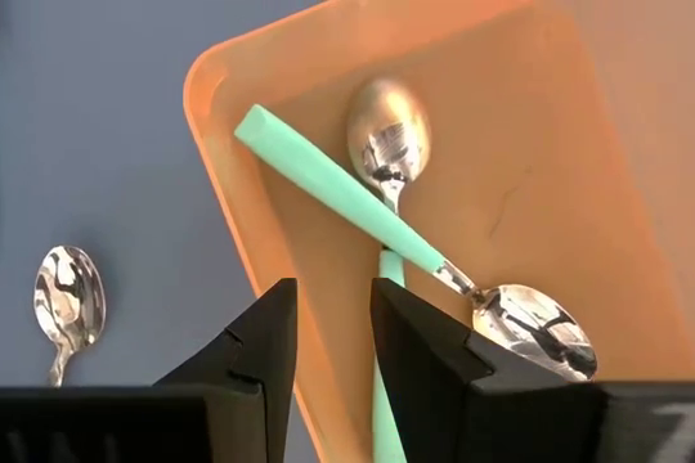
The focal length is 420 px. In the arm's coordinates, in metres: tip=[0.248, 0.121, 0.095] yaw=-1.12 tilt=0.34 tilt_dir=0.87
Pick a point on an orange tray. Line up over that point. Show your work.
Orange tray: at (615, 167)
Where the gripper would land: (356, 259)
Offset right in the picture ~ 0.123 m
Offset up in the picture ~ 0.046 m
Picture right, in the arm's axes = (cos(yaw), sin(yaw)) = (cos(-1.12), sin(-1.12)) = (0.436, -0.900)
Picture up, in the arm's axes = (-sin(yaw), cos(yaw)) = (0.900, 0.436)
Move = offset right * picture right + offset up * picture up = 0.123 * (0.436, -0.900) + 0.046 * (0.900, 0.436) = (0.095, -0.091) m
Target = tip + move = (0.248, 0.121) + (0.095, -0.091) = (0.343, 0.030) m
Length of the move = sqrt(0.095**2 + (-0.091)**2) = 0.132 m
Lined up before moving (within 0.02 m)? 0.132 >= 0.02, so no
